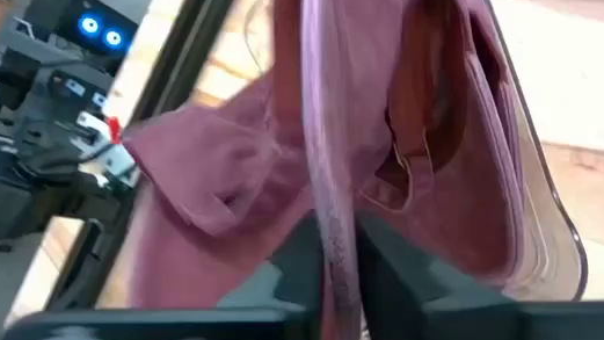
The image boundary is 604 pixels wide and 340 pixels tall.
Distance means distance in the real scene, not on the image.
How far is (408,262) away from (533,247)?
0.225 m

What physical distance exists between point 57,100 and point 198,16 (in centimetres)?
213.0

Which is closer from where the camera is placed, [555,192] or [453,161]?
[453,161]

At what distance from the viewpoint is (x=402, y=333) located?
67mm

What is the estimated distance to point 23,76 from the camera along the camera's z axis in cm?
242.2

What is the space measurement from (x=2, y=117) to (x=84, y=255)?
269.6 centimetres

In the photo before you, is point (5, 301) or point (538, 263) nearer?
point (538, 263)

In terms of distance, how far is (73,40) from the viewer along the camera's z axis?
70.91 inches

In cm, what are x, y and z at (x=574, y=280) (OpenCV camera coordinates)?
(17.3, 7.0, 23.5)

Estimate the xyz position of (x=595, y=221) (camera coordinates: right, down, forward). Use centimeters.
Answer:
(18.7, 3.3, 23.6)

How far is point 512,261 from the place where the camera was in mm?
204

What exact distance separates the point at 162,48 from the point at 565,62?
45.7cm

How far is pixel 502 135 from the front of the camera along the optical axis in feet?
0.630

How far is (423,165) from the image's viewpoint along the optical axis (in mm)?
234

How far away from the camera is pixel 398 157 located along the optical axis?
23.5cm

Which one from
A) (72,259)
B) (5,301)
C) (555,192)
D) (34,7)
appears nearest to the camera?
(555,192)

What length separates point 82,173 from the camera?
0.439 m

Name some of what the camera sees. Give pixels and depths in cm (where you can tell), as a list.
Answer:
- maroon hat (327, 208): 8.5 cm
- clear container (530, 190)
